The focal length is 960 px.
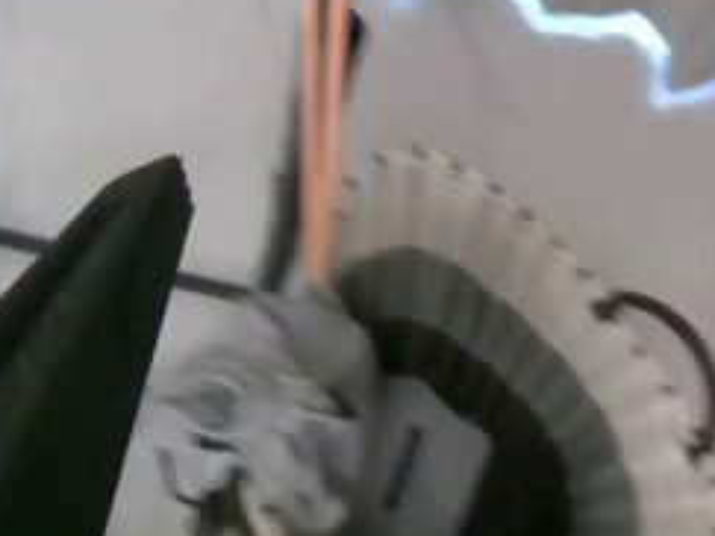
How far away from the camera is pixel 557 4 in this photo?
1.33m

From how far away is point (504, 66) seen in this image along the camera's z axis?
133.3 cm

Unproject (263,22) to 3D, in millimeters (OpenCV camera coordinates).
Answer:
(-125, -334, 1296)

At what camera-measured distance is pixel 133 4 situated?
1.27 meters

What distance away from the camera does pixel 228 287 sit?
1.17 meters

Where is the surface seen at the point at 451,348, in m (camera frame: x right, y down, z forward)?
(0.104, 0.087, 1.041)

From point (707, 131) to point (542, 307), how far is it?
2.217 ft

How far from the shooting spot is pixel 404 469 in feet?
3.63

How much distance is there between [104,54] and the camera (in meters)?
1.25

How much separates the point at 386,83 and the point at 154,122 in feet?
1.01

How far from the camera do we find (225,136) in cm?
123.7

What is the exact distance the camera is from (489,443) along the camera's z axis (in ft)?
3.62

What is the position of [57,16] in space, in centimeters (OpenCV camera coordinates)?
(-38.0, -32.4, 125.2)

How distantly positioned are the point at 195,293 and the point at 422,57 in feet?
1.49

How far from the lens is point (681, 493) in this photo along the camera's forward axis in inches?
29.40

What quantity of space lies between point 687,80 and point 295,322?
895 millimetres

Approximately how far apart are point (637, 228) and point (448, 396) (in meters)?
0.39

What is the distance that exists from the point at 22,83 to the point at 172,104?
0.18 m
